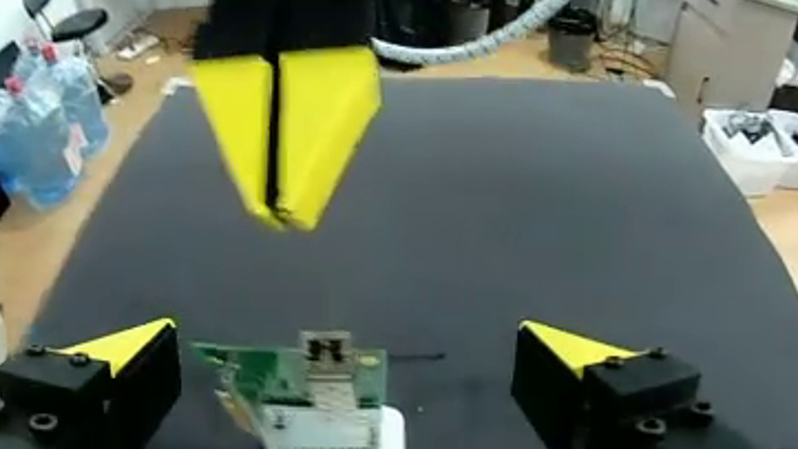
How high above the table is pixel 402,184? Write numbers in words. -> Zero inches.
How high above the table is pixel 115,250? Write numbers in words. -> Zero inches.
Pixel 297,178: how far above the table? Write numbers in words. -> Nine inches.
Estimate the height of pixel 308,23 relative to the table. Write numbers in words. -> Ten inches.
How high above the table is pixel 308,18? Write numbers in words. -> Ten inches.
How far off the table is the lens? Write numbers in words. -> Eleven inches.
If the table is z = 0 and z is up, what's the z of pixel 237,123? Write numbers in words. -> Nine inches.
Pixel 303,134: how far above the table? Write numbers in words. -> Nine inches.
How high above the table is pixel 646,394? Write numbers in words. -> Nine inches.
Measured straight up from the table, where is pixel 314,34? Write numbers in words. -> Ten inches.
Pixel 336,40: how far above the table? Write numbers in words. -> Ten inches.
